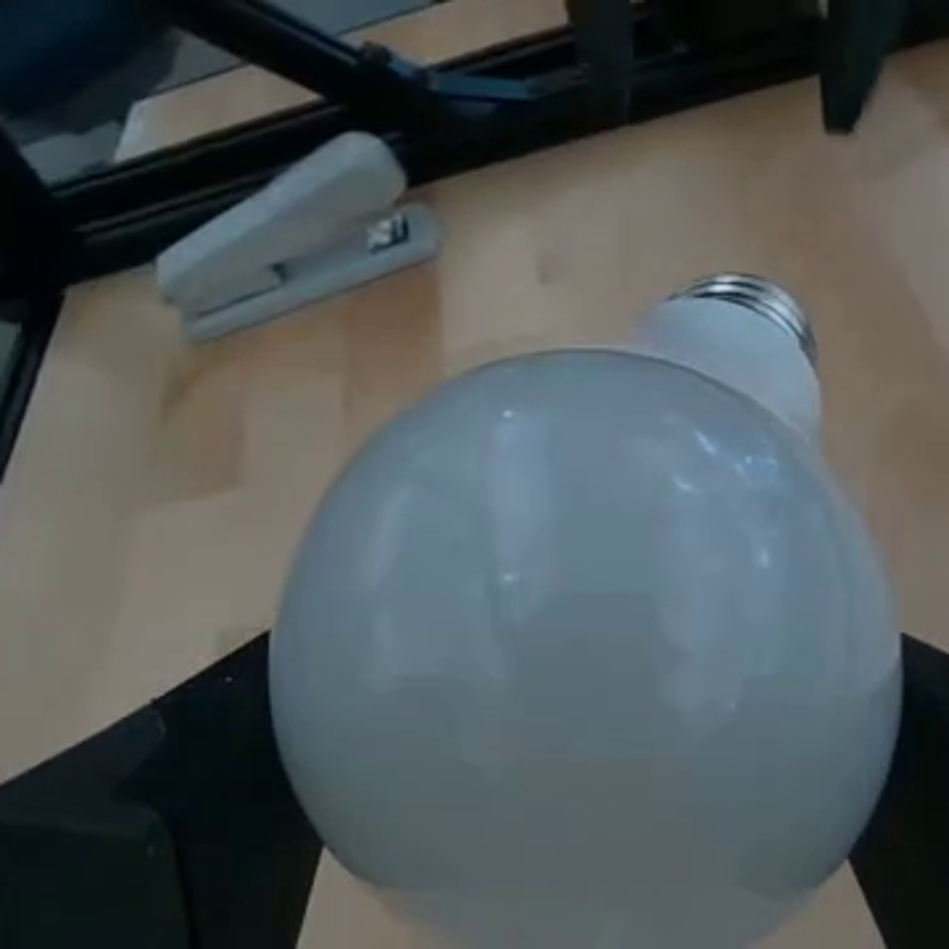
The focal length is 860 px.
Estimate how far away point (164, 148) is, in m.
0.462
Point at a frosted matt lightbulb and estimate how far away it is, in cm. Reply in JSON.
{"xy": [583, 641], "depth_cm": 6.7}
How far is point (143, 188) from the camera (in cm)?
45.4
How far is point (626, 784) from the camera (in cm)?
6.7
